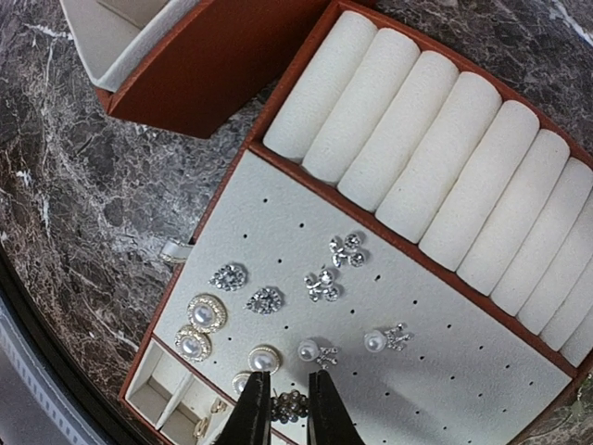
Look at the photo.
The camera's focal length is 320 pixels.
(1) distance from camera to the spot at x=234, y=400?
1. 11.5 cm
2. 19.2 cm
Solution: 1
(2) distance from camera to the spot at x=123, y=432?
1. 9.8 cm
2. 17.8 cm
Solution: 2
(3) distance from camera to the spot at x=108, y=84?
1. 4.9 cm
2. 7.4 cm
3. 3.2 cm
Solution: 2
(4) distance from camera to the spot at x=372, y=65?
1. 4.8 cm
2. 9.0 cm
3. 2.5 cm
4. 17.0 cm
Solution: 2
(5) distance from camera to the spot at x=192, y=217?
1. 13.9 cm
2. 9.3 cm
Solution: 1
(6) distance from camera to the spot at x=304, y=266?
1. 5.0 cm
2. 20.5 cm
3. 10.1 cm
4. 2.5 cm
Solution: 3
